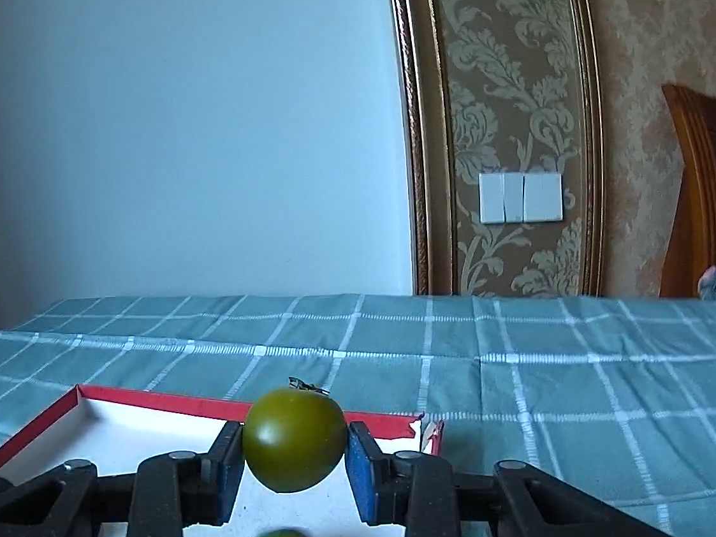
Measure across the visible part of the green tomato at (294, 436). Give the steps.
True size ≈ 3.0 cm
Opposite edges: (249, 467), (339, 406)
Apparent size = √((339 − 249)² + (467 − 406)²) = 109 px
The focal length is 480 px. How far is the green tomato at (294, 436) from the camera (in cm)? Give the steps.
Depth = focal length × true size ÷ apparent size = 480 × 3.0 ÷ 109 = 13.2 cm
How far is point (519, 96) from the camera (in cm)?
70.7
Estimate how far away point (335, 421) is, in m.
0.130
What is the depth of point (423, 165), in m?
0.748
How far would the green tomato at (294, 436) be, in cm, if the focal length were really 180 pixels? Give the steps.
Depth = focal length × true size ÷ apparent size = 180 × 3.0 ÷ 109 = 5.0 cm
